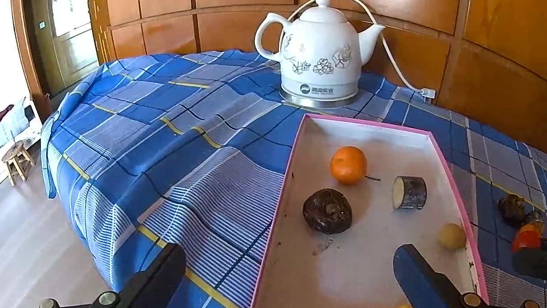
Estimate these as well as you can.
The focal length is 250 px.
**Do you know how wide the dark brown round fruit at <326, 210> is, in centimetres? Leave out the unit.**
4.2

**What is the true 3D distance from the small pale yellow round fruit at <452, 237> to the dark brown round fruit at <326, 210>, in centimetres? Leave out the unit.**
12.8

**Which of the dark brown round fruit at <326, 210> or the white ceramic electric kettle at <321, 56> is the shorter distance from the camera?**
dark brown round fruit

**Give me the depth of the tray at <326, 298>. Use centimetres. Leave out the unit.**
17.9

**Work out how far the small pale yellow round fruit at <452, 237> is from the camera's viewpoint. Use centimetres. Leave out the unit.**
19.6

